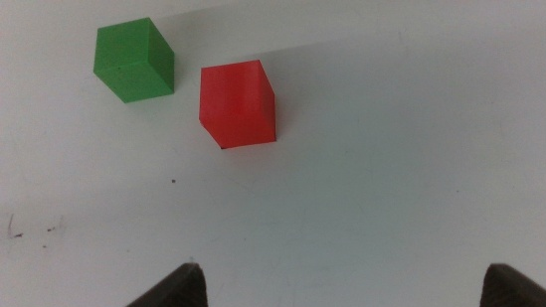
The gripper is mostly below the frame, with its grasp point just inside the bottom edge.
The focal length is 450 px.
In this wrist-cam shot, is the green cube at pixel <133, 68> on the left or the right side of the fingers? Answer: Left.
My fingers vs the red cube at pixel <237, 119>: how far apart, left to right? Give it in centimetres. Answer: Left 7.0 centimetres.
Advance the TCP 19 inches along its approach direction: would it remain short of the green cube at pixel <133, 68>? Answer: No.
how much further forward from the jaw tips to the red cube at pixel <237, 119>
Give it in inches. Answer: 9.6 inches.
